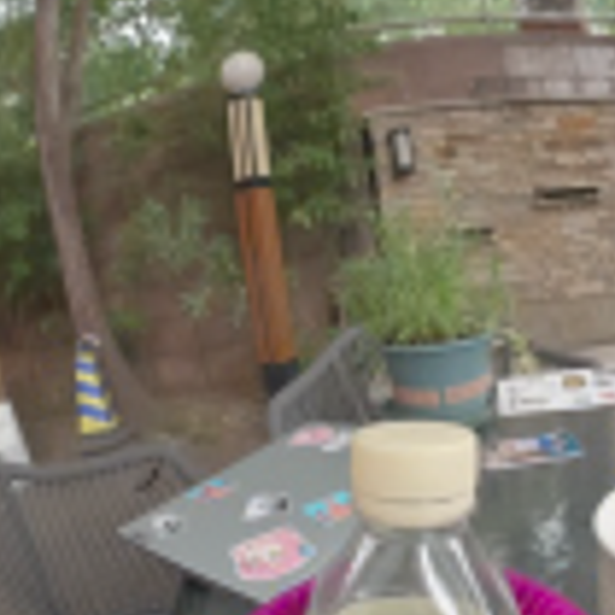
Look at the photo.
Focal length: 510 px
pixel <582, 61> camera depth = 2.8m
pixel <506, 79> depth from viewpoint = 2.9m
pixel <506, 61> depth estimate = 2.9m
pixel <565, 219> to pixel <506, 79> straight line = 1.0m
depth at pixel <571, 8> = 2.8m
